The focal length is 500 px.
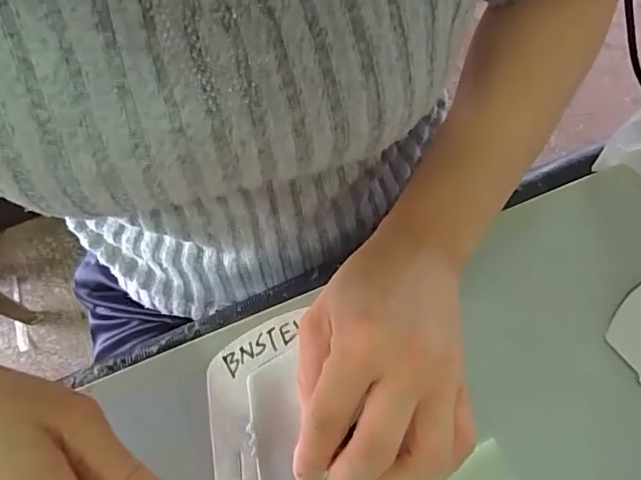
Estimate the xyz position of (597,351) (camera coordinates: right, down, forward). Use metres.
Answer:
(0.147, 0.060, 0.252)

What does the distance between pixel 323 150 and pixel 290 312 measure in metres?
0.105

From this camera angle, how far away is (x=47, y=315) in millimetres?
1134

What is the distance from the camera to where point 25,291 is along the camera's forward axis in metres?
1.170

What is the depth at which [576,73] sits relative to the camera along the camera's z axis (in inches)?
10.92

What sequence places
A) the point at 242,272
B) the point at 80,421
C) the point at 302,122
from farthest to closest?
the point at 242,272 → the point at 302,122 → the point at 80,421

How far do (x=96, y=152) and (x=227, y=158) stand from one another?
47 millimetres

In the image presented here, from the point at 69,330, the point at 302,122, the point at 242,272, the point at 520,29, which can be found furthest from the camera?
the point at 69,330

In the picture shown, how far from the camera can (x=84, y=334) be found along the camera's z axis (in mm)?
1126

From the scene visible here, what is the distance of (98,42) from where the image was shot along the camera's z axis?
175 millimetres

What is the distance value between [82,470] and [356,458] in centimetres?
9.9

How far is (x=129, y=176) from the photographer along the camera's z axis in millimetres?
199

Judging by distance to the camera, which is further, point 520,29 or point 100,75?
point 520,29

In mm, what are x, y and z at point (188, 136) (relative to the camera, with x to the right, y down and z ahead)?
(-49, -38, 194)

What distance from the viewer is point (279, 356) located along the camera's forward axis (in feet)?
0.864

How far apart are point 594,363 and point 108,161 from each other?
0.248 metres

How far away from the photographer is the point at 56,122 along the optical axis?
0.183 meters

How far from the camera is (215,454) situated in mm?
242

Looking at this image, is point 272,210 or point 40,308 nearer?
point 272,210

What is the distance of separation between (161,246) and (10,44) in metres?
0.164

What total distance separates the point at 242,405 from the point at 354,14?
0.187 metres

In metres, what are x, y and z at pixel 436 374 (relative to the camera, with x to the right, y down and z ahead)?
(0.050, 0.058, 0.207)
